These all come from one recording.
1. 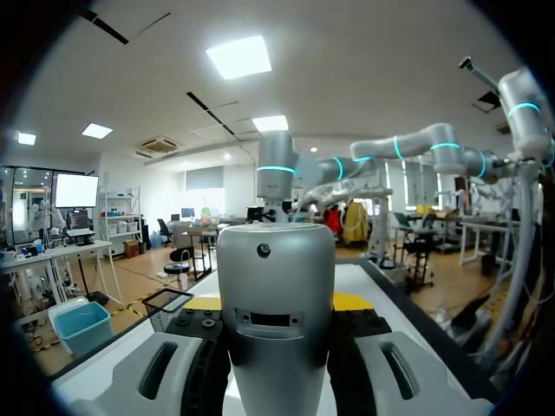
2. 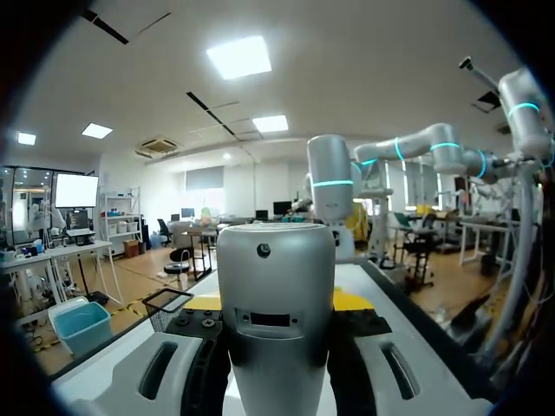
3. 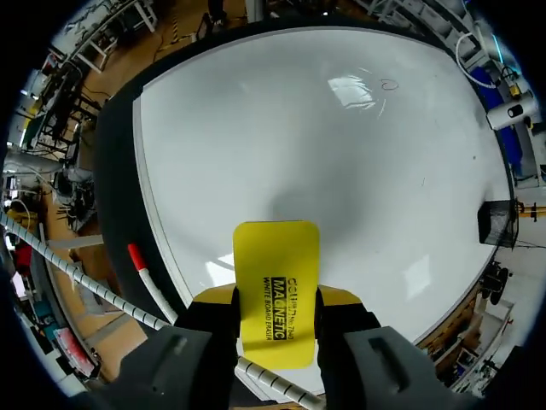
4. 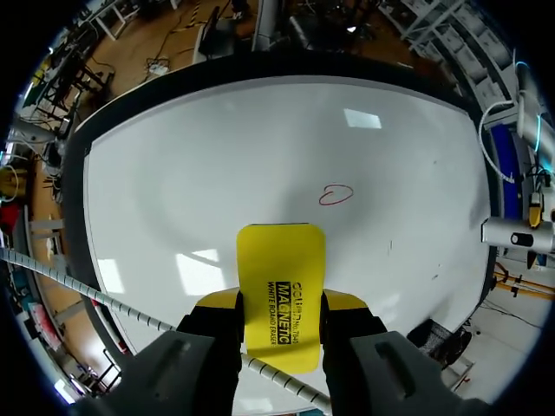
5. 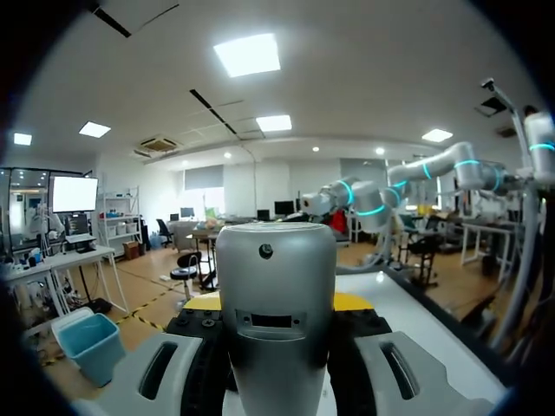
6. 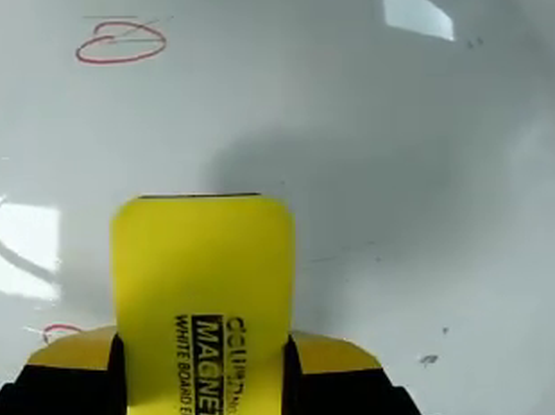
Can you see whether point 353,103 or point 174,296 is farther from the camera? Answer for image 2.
point 353,103
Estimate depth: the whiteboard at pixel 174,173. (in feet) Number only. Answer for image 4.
0.6
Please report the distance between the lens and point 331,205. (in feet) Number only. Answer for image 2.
1.3
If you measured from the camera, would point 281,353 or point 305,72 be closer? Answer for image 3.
point 281,353
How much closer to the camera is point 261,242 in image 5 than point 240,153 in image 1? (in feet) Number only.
14.6
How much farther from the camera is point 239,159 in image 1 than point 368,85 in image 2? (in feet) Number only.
10.4
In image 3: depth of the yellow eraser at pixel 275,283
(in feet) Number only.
0.3
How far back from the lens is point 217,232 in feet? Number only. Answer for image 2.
7.3
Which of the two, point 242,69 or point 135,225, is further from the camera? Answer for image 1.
point 135,225
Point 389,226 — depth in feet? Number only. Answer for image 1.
7.7
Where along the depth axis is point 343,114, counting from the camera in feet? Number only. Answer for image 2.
9.1
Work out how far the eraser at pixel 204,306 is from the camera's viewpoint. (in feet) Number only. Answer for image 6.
0.3
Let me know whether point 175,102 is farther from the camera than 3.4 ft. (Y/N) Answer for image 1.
Y
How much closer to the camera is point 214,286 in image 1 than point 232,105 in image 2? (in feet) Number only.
6.2
